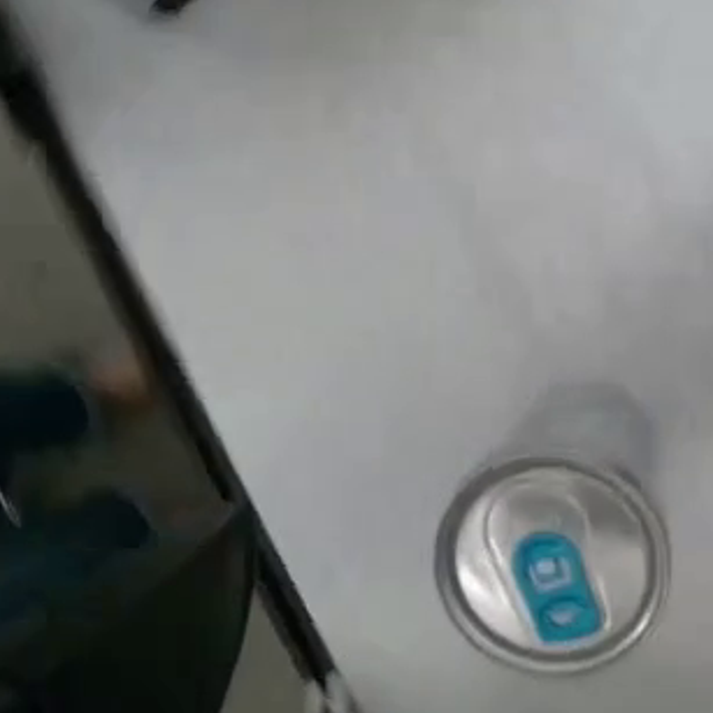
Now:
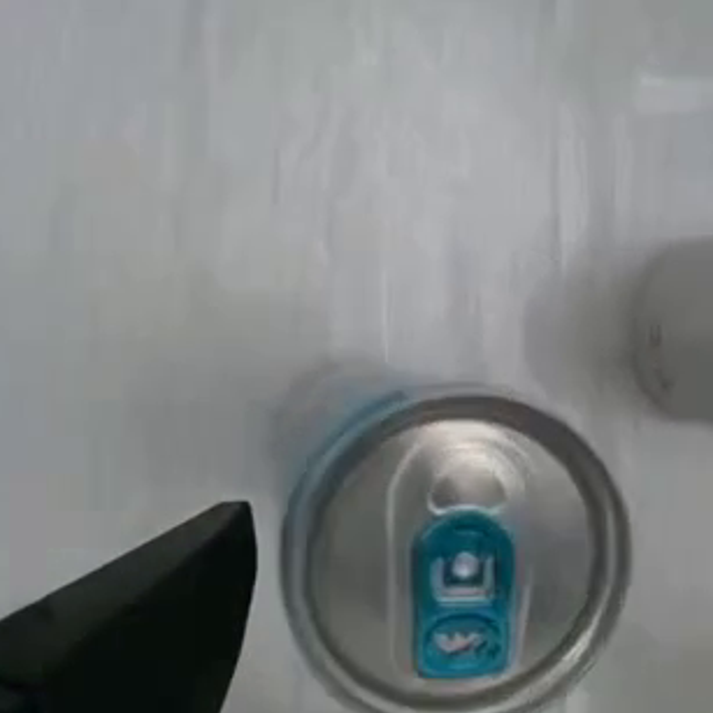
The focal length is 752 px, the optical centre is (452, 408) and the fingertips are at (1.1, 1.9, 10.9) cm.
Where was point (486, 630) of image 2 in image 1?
[577, 605]
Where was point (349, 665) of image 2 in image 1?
[508, 646]
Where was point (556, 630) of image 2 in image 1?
[634, 592]
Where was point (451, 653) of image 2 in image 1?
[561, 625]
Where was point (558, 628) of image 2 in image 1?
[635, 590]
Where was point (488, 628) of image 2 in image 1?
[578, 603]
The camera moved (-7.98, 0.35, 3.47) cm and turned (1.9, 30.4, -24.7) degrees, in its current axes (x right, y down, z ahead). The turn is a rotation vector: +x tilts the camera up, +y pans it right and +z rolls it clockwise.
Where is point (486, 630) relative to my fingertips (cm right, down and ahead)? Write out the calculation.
Same point in image 1: (577, 605)
Lens distortion: small
Without the rotation = (577, 605) rotated by (-1.9, -30.4, 24.7) degrees = (62, 596)
Parallax in x = 62 - 486 = -424 px
Pixels from centre = 62 - 452 = -390 px
Depth = (focal length * move right - pixels from centre * move ahead) / parallax = (752 * (-7.98) - (-390) * 3.47) / (-424) = (-6000.96 - (-1353.3)) / (-424) = -4647.66 / (-424) = 11.0 cm
Right of the camera = (x - centre x) * depth / focal length = (486 - 452) * 11.0 / 752 = 0.5 cm
Down from the camera = (y - centre y) * depth / focal length = (630 - 408) * 11.0 / 752 = 3.2 cm
Offset = (right, down, depth) - fingertips = (0.5, 3.2, 11.0) - (1.1, 1.9, 10.9) = (-0.6, 1.3, 0.1) cm
Between the fingers? maybe
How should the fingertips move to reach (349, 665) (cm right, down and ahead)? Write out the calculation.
Same point in image 1: (508, 646)
Lens distortion: small
Without the rotation = (508, 646) rotated by (-1.9, -30.4, 24.7) degrees = (-42, 618)
Parallax in x = -42 - 349 = -391 px
Pixels from centre = -42 - 452 = -494 px
Depth = (focal length * move right - pixels from centre * move ahead) / parallax = (752 * (-7.98) - (-494) * 3.47) / (-391) = (-6000.96 - (-1714.18)) / (-391) = -4286.78 / (-391) = 11.0 cm
Right of the camera = (x - centre x) * depth / focal length = (349 - 452) * 11.0 / 752 = -1.5 cm
Down from the camera = (y - centre y) * depth / focal length = (665 - 408) * 11.0 / 752 = 3.8 cm
Offset = (right, down, depth) - fingertips = (-1.5, 3.8, 11.0) - (1.1, 1.9, 10.9) = (-2.6, 1.9, 0.1) cm
Between the fingers? no
